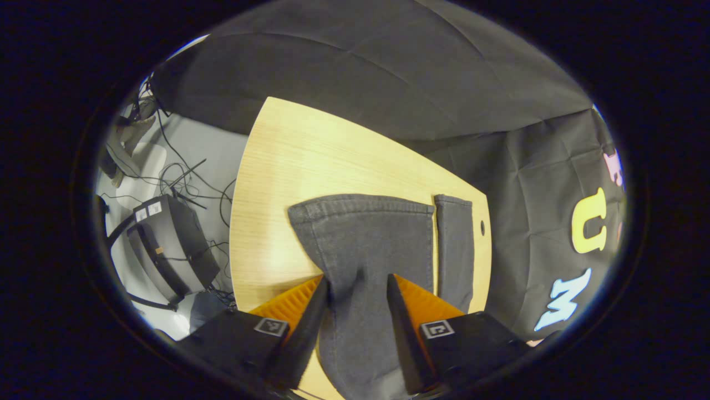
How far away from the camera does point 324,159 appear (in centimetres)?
20.0

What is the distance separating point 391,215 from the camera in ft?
0.738

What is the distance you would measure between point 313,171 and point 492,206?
99.1 cm

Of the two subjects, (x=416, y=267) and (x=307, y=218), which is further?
(x=416, y=267)

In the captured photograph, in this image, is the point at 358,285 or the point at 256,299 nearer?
the point at 256,299

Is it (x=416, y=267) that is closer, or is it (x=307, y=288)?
(x=307, y=288)

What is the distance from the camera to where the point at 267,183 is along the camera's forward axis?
0.154 meters

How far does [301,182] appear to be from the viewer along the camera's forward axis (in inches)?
6.95

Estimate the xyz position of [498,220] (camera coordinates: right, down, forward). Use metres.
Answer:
(0.769, 0.100, 0.724)

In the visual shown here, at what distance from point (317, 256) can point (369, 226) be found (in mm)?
71

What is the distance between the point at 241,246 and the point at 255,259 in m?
0.018

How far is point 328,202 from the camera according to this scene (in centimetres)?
17.1

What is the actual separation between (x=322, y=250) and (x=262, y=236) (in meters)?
0.057

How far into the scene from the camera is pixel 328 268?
0.153 metres

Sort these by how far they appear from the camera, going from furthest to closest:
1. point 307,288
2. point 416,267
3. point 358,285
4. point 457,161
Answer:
point 457,161
point 416,267
point 358,285
point 307,288

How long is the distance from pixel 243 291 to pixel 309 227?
0.307 ft

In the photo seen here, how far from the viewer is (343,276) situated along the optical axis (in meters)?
0.158

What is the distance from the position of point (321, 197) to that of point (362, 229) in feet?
0.191

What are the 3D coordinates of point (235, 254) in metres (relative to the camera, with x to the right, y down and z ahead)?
(-0.103, 0.049, 0.121)

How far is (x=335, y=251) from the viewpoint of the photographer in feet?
0.532

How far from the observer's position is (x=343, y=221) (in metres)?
0.176

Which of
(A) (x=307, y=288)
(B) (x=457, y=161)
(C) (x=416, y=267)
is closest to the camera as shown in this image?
(A) (x=307, y=288)

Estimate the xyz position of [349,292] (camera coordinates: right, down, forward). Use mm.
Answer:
(-6, 99, 156)
